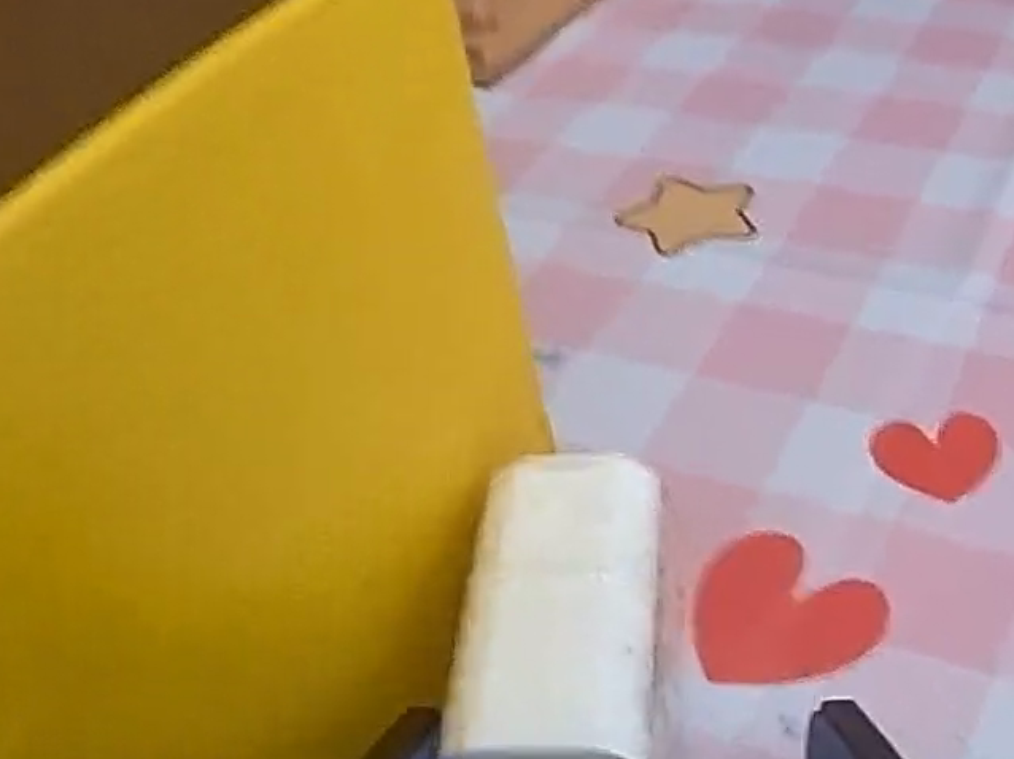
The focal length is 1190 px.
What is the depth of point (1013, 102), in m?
0.32
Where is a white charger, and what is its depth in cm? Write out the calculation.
Pixel: (552, 735)
Edges: (447, 702), (655, 697)
Size in pixels = sqrt((655 - 447)^2 + (702 - 697)^2) = 208 px
Real size: about 2.5 cm
Depth = focal length * real size / size in pixels = 1190 * 2.5 / 208 = 14.3 cm
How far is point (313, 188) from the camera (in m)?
0.13
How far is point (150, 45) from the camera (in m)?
0.17
